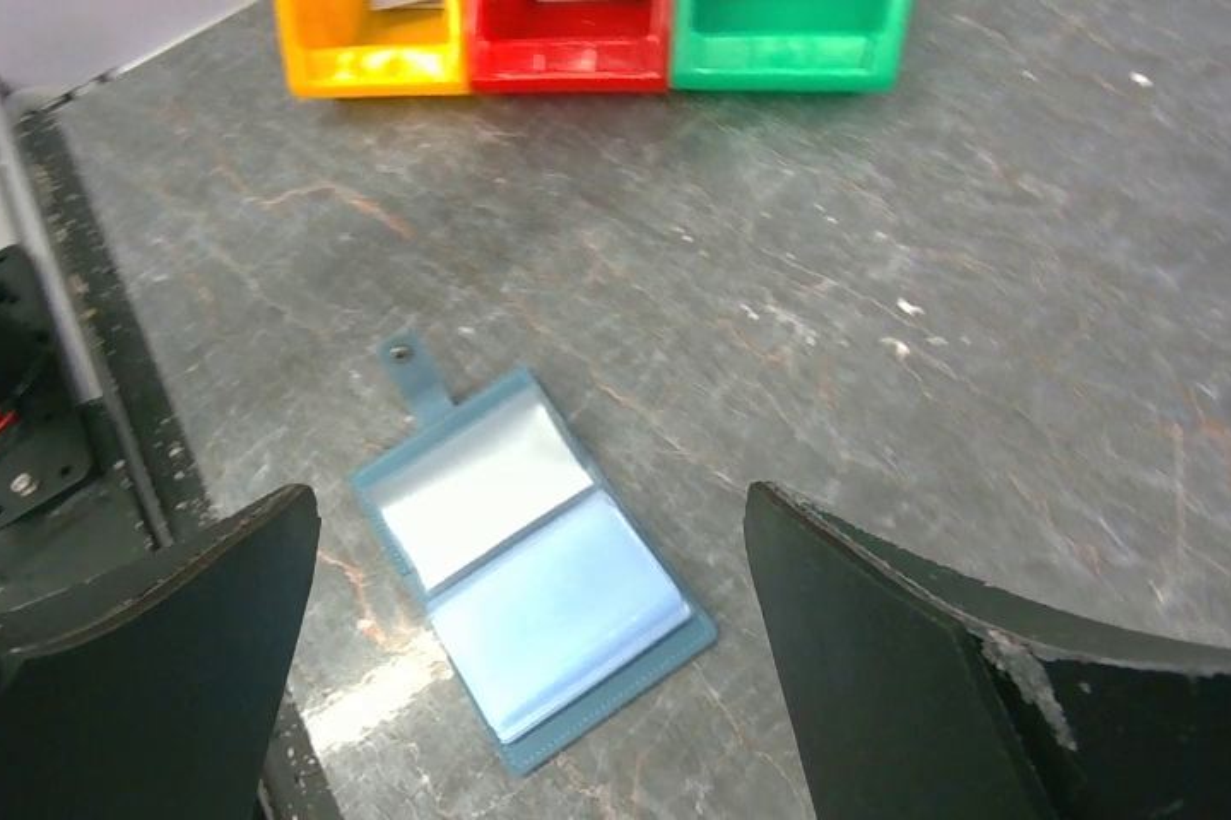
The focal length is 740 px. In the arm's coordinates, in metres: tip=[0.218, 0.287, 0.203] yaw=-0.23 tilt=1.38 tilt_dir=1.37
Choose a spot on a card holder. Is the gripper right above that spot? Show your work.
Card holder: pixel (568, 622)
Spot straight below the gripper: (597, 656)
Offset right in the image: about -0.013 m
Offset up in the image: about 0.015 m
Image right, in the arm's axes = (cos(yaw), sin(yaw)) = (cos(-0.23), sin(-0.23)) = (0.974, -0.228)
Image up, in the arm's axes = (-sin(yaw), cos(yaw)) = (0.228, 0.974)
Move = offset right * image right + offset up * image up = -0.013 * (0.974, -0.228) + 0.015 * (0.228, 0.974) = (-0.009, 0.018) m
New position = tip + move = (0.218, 0.287) + (-0.009, 0.018) = (0.209, 0.305) m
Length of the move = sqrt((-0.009)^2 + 0.018^2) = 0.02012 m
Lined up (within 0.02 m)? 0.02012 >= 0.02, so no
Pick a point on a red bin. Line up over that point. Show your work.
Red bin: pixel (563, 46)
Spot straight below the gripper: (597, 656)
Offset right in the image: about -0.005 m
Offset up in the image: about 0.335 m
Image right, in the arm's axes = (cos(yaw), sin(yaw)) = (cos(-0.23), sin(-0.23)) = (0.974, -0.228)
Image up, in the arm's axes = (-sin(yaw), cos(yaw)) = (0.228, 0.974)
Move = offset right * image right + offset up * image up = -0.005 * (0.974, -0.228) + 0.335 * (0.228, 0.974) = (0.072, 0.327) m
New position = tip + move = (0.218, 0.287) + (0.072, 0.327) = (0.290, 0.614) m
Length of the move = sqrt(0.072^2 + 0.327^2) = 0.335 m
Already lined up (within 0.02 m)? 0.335 >= 0.02, so no
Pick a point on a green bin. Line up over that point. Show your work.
Green bin: pixel (749, 43)
Spot straight below the gripper: (597, 656)
Offset right in the image: about 0.098 m
Offset up in the image: about 0.315 m
Image right, in the arm's axes = (cos(yaw), sin(yaw)) = (cos(-0.23), sin(-0.23)) = (0.974, -0.228)
Image up, in the arm's axes = (-sin(yaw), cos(yaw)) = (0.228, 0.974)
Move = offset right * image right + offset up * image up = 0.098 * (0.974, -0.228) + 0.315 * (0.228, 0.974) = (0.167, 0.284) m
New position = tip + move = (0.218, 0.287) + (0.167, 0.284) = (0.385, 0.571) m
Length of the move = sqrt(0.167^2 + 0.284^2) = 0.329 m
Already lined up (within 0.02 m)? 0.329 >= 0.02, so no
